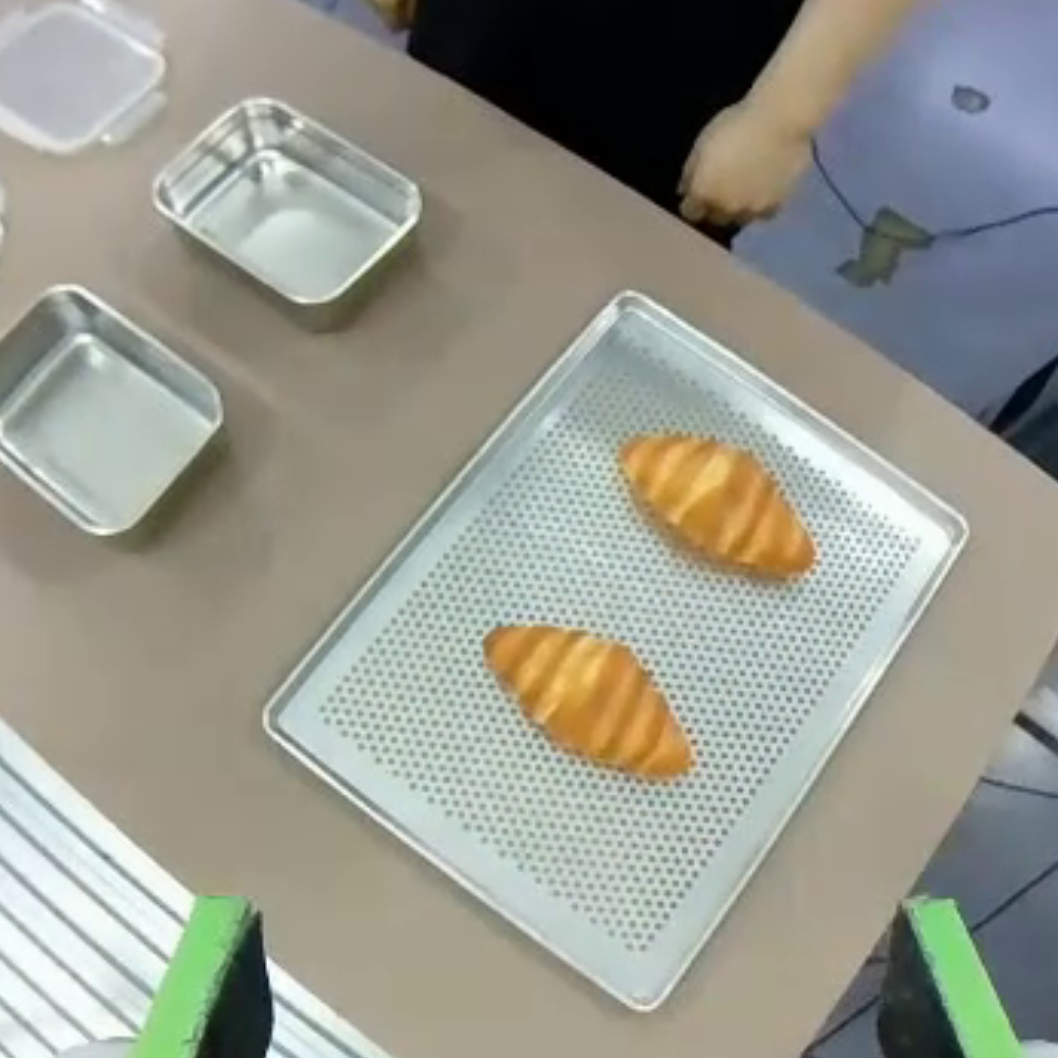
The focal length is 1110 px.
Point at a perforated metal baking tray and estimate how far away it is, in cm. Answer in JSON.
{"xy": [613, 866], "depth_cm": 67.8}
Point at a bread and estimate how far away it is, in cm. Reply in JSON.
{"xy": [576, 683], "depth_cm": 66.3}
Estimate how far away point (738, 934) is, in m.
0.672
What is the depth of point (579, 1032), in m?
0.649
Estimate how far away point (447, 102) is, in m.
0.840
